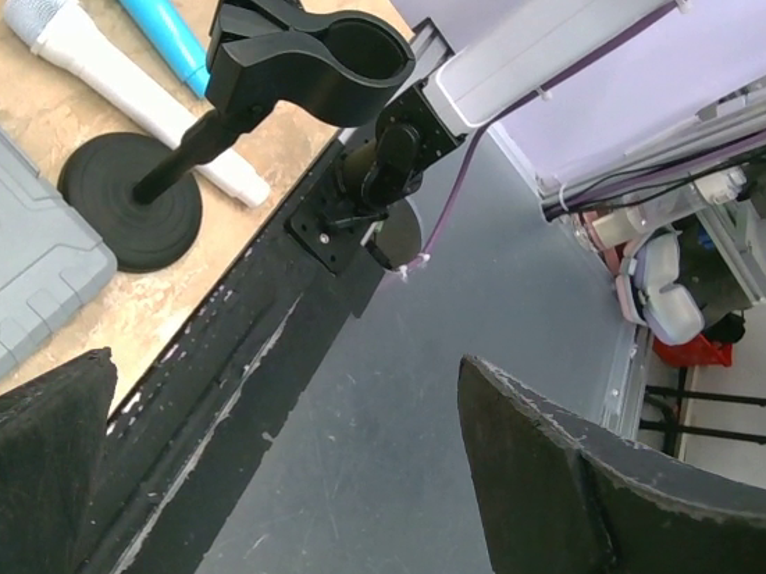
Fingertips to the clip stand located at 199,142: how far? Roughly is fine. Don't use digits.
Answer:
two hundred thirty-seven millimetres
